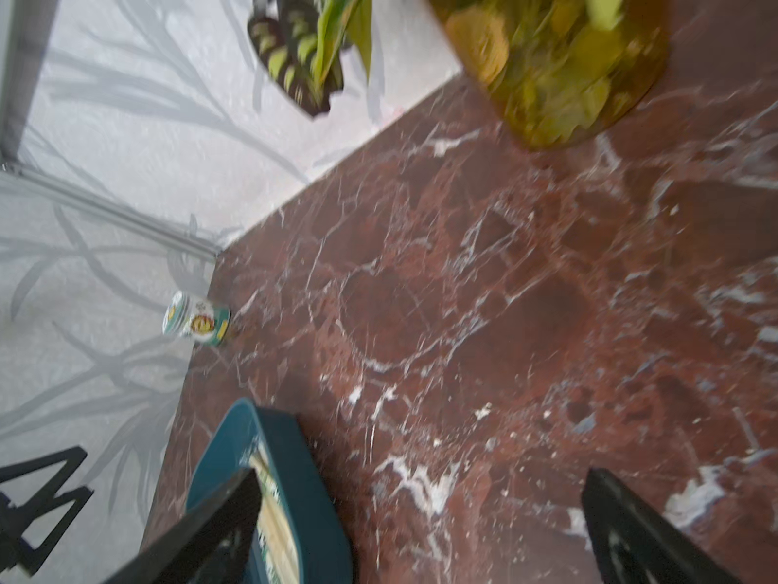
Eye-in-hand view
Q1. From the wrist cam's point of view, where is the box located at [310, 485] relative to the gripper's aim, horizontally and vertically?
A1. left by 10.9 cm, then down by 21.5 cm

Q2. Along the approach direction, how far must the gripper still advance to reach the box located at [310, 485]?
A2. approx. 14.7 cm

